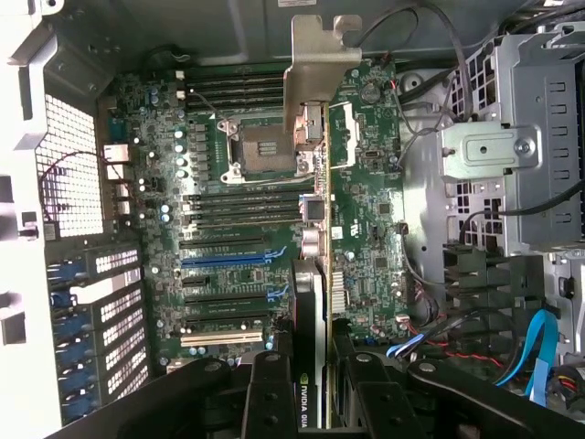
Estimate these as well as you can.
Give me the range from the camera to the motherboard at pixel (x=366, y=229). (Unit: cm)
39.0 cm
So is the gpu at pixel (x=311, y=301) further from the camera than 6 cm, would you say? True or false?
True
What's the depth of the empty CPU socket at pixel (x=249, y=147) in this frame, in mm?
382 mm
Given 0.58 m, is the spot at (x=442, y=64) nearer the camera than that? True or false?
True
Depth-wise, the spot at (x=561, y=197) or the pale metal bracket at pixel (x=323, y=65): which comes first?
The pale metal bracket at pixel (x=323, y=65)
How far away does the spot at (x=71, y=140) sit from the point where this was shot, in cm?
30.5 cm
